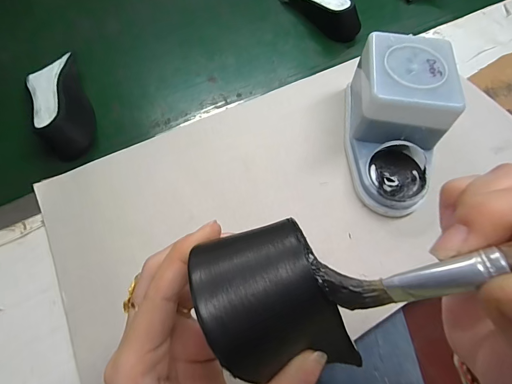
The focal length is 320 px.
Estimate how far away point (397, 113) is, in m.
0.320
